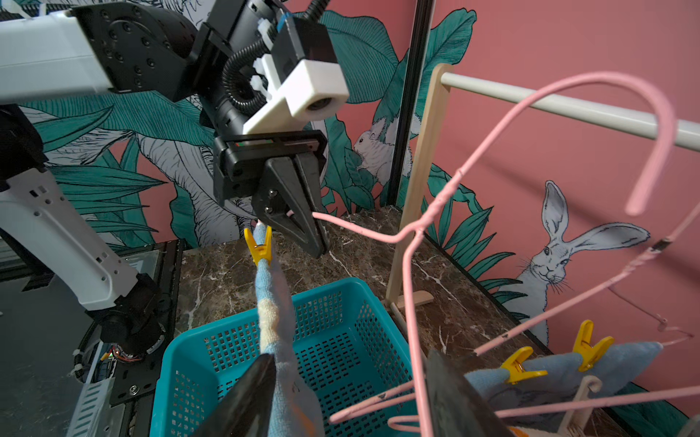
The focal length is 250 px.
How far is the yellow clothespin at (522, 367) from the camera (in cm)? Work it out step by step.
Actual size: about 3.1 cm
Edge pixels: (517, 350), (527, 379)
Apparent size = sqrt((527 - 517)^2 + (379 - 350)^2) = 31 px
Distance from the camera = focal length * actual size / apparent size = 250 * 3.1 / 31 = 25.0 cm
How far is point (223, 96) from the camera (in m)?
0.222
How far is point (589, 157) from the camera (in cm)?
42.2
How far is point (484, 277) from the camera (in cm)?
65.2
